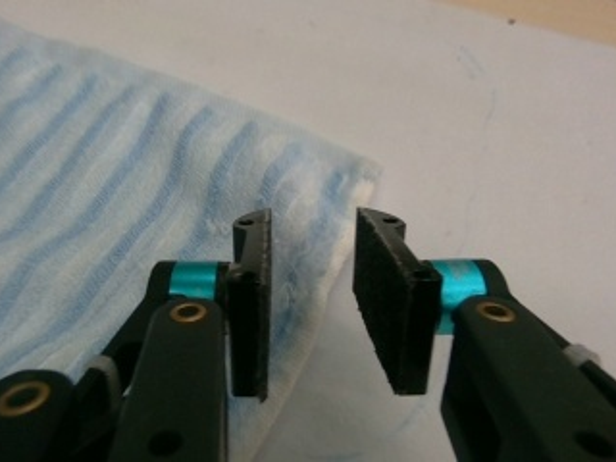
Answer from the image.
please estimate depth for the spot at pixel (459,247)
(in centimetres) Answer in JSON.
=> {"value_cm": 14.0}
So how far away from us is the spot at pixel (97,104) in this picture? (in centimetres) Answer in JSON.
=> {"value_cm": 15.9}
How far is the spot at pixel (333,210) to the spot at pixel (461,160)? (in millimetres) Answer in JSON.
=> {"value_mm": 59}
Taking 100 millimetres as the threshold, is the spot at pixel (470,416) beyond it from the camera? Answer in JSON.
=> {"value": false}
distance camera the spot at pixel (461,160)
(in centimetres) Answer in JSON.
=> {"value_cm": 15.8}
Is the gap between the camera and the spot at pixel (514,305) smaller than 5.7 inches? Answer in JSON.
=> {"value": true}
